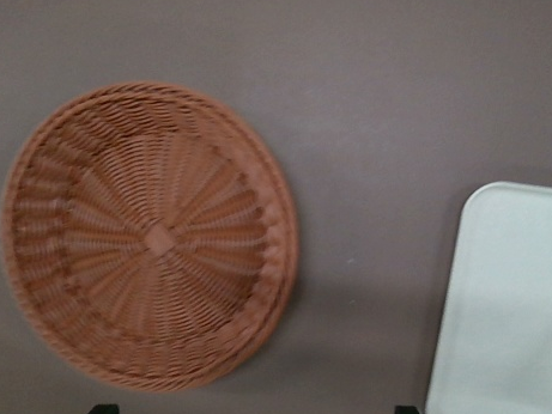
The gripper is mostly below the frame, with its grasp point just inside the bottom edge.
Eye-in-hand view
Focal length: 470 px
fingertip-to-tray seen at 540,254 lateral offset: Right: 25.3 centimeters
the basket seen at 150,226 distance (gripper tips): 35.0 centimeters
forward distance from the gripper tips along the approach axis to the tray seen at 540,254: 29.3 centimeters
